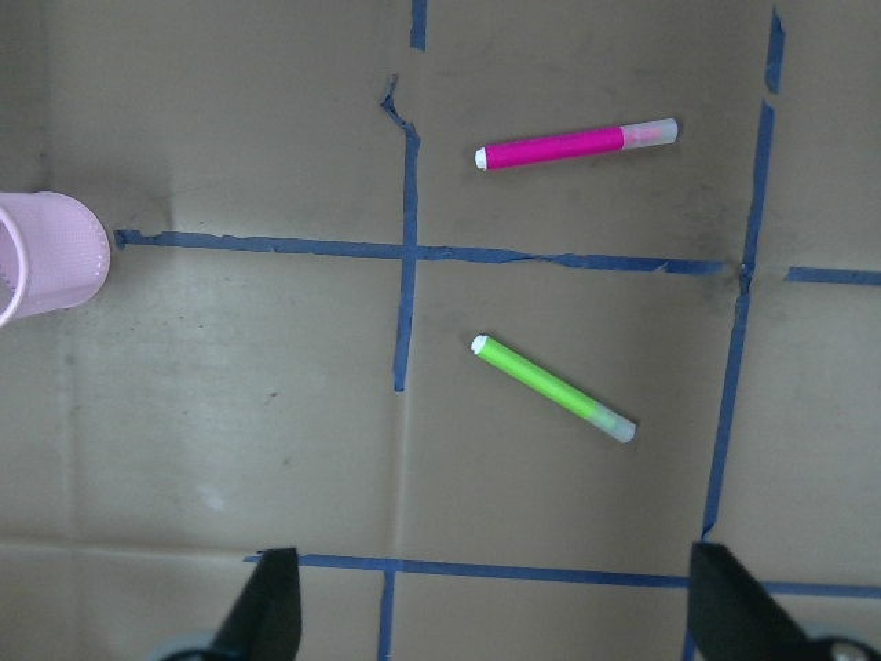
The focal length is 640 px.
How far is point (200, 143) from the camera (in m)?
0.438
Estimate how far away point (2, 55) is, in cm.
42.9
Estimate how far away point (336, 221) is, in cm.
44.6
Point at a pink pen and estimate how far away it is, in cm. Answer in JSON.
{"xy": [570, 145], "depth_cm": 42.4}
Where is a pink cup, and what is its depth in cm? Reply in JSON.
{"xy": [52, 240], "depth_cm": 38.4}
